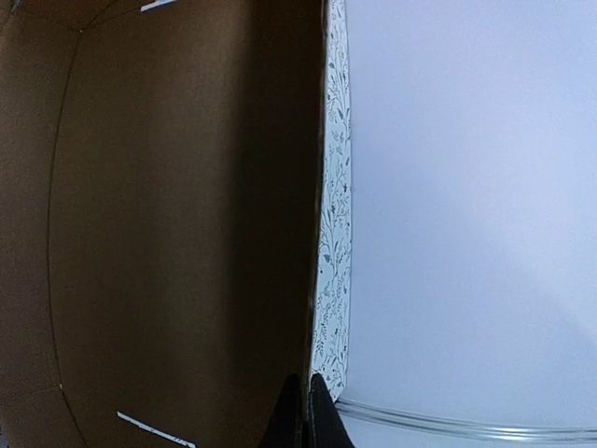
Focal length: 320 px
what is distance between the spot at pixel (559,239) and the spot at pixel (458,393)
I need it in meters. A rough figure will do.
0.41 m
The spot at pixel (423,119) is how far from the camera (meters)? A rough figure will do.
0.59 m
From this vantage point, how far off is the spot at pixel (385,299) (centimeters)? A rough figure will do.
67 cm
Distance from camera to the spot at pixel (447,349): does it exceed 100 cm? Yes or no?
No
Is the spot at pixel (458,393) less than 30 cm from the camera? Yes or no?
No
